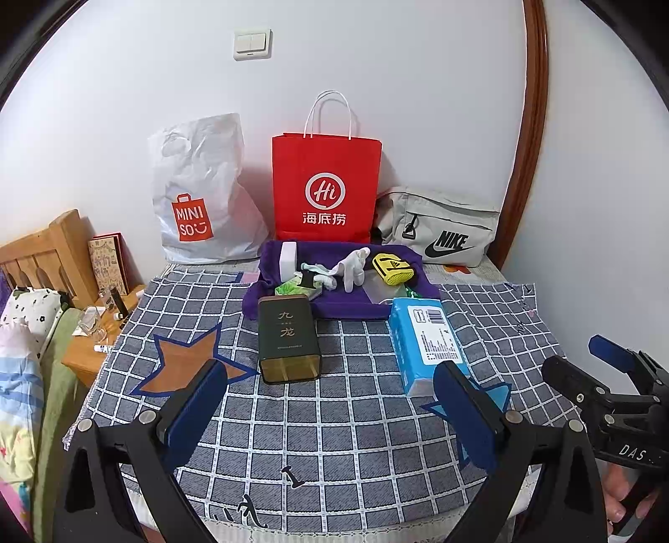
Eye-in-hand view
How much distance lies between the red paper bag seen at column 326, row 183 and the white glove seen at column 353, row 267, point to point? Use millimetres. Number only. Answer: 195
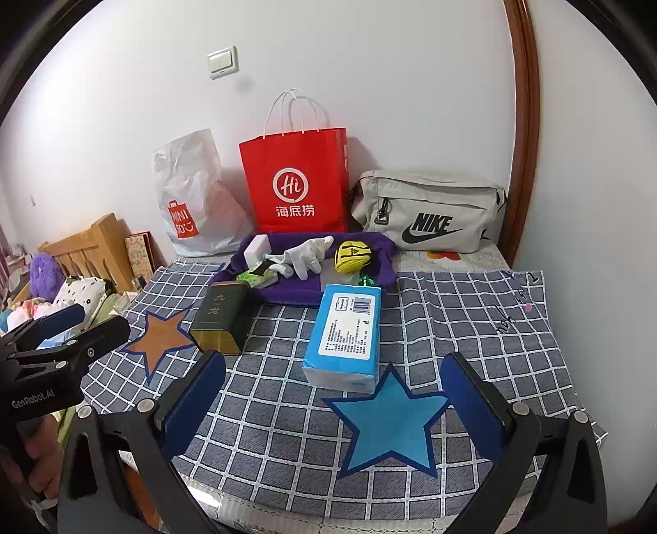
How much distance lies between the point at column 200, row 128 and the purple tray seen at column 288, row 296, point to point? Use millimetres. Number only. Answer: 579
